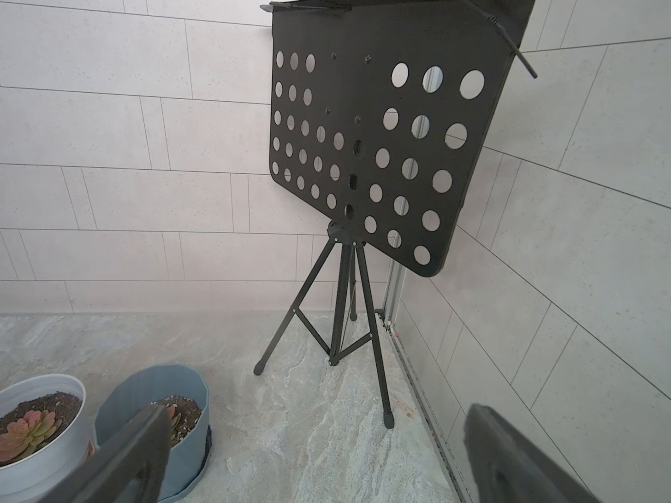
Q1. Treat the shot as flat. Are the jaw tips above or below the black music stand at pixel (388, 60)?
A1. below

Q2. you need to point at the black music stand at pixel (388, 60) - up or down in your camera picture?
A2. up

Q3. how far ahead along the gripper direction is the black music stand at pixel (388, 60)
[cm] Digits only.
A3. 34.5

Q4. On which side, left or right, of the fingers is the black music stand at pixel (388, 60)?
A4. right

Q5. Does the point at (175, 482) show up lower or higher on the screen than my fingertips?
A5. lower

